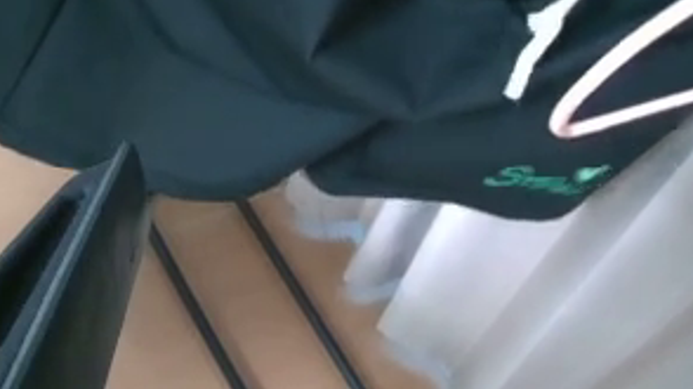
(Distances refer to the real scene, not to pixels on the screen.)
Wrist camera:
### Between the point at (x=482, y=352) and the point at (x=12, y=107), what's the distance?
75.5 cm

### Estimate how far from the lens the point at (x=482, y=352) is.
108.1 cm

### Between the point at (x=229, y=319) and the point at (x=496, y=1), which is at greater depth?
the point at (x=229, y=319)

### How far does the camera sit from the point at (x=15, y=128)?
53.4 cm

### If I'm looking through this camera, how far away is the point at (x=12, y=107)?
52.6 cm

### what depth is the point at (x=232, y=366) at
119.2 cm

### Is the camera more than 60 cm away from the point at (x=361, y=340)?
yes

